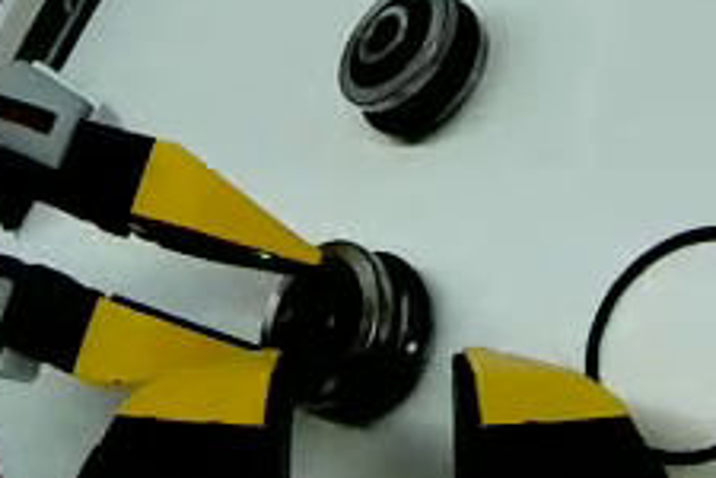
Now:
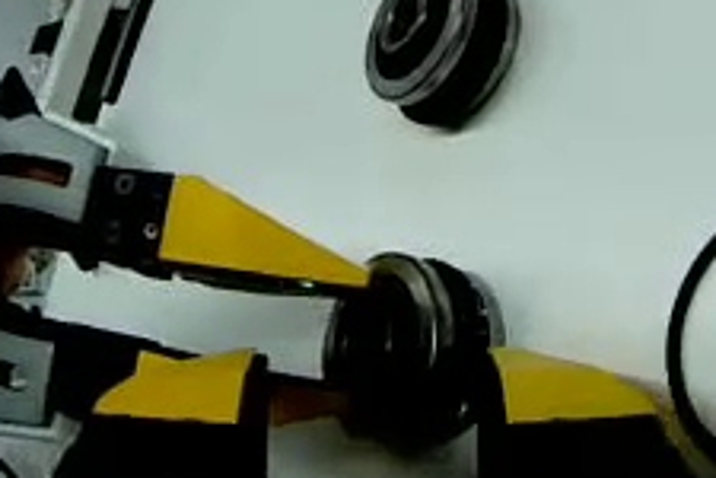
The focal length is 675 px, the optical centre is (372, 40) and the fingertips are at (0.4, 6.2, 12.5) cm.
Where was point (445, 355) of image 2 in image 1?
[382, 337]
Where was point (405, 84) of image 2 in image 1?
[375, 93]
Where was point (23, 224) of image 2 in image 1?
out of view
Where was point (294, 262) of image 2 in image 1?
[255, 235]
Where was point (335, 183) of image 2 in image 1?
[295, 169]
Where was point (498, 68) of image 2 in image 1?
[462, 92]
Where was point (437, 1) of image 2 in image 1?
[417, 25]
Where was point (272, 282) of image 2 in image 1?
[230, 250]
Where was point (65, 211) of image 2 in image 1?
[43, 157]
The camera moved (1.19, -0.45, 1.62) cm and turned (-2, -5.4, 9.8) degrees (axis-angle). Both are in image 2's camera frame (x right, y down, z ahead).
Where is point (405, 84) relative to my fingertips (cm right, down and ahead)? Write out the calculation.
Same point in image 1: (375, 93)
Lens distortion: small
With the camera's turn undone = (375, 93) rotated by (2, 5.4, -9.8) degrees = (445, 63)
Shift in x = 445 - 405 = 40 px
Pixels from centre = 445 - 372 = 73 px
Depth = (focal length * move right - pixels from centre * move ahead) / shift = (675 * 1.19 - 73 * 1.62) / 40 = (803.25 - 118.26) / 40 = 684.99 / 40 = 17.1 cm
Right of the camera = (x - centre x) * depth / focal length = (405 - 372) * 17.1 / 675 = 0.8 cm
Down from the camera = (y - centre y) * depth / focal length = (84 - 40) * 17.1 / 675 = 1.1 cm
From the fingertips = (right, down, depth) - fingertips = (0.8, 1.1, 17.1) - (0.4, 6.2, 12.5) = (0.4, -5.1, 4.6) cm
If I closed now, would that point be between the fingertips? no
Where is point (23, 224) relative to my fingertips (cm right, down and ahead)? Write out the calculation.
Same point in image 1: out of view, so can't triangulate
Estimated depth ≈ 14.8 cm
Right of the camera ≈ -8.7 cm
Down from the camera ≈ 4.6 cm
From the fingertips = (right, down, depth) - fingertips = (-8.7, 4.6, 14.8) - (0.4, 6.2, 12.5) = (-9.1, -1.6, 2.3) cm
If I closed now, would that point be between the fingertips? no
